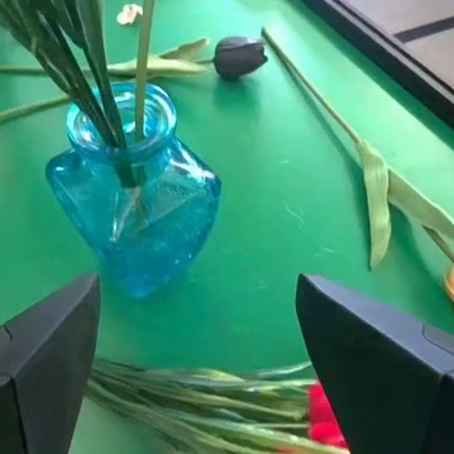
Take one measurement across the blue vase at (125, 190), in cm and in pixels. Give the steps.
True size ≈ 6.5 cm
Opposite edges: (73, 223), (190, 152)
Size in the image = √((190 - 73)² + (223 - 152)²) = 137 px
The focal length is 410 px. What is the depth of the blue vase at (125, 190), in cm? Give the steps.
Distance = focal length × true size / size in the image = 410 × 6.5 / 137 = 19.5 cm
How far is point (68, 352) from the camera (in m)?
0.079
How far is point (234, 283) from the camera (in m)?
0.267
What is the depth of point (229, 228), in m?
0.290
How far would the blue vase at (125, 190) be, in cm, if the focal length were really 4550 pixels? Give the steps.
Distance = focal length × true size / size in the image = 4550 × 6.5 / 137 = 215.9 cm
